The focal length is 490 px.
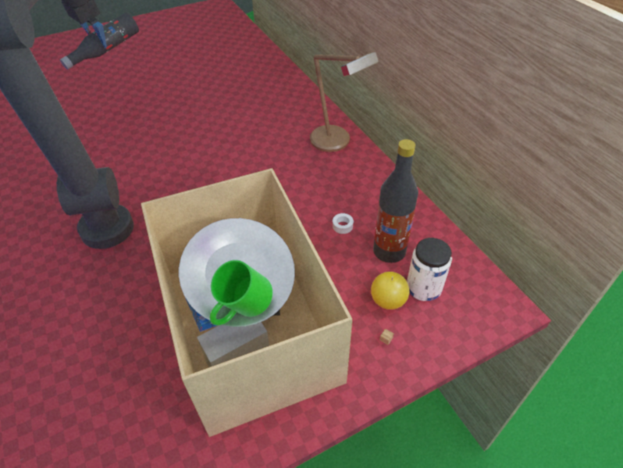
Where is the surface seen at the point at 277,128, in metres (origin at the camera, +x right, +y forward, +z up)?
(-0.100, 1.433, 0.311)

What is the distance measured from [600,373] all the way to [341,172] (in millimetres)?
1394

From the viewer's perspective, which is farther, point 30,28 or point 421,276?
point 421,276

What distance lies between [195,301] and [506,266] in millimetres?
799

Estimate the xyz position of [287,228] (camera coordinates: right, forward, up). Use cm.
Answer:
(-4.8, 98.1, 1.1)

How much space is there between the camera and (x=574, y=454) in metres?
1.692

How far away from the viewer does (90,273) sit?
1.082 meters

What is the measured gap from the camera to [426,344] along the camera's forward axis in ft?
3.128

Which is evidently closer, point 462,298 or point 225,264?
point 225,264

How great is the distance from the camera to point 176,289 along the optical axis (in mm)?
1046

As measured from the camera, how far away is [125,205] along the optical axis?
1.226 metres

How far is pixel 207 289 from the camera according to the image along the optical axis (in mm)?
861

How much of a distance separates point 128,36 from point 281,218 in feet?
2.614

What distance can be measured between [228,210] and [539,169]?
658mm

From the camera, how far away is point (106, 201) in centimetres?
104.4

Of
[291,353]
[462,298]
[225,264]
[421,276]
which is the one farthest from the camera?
[462,298]

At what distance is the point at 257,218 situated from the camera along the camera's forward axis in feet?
3.456

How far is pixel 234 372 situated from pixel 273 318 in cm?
28.2

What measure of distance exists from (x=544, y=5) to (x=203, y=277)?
2.573ft

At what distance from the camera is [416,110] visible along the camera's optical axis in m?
1.339

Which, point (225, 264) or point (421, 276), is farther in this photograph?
point (421, 276)

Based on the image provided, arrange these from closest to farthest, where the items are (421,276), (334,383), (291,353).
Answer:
(291,353), (334,383), (421,276)

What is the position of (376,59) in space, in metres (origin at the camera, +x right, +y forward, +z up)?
(0.153, 1.140, 0.409)
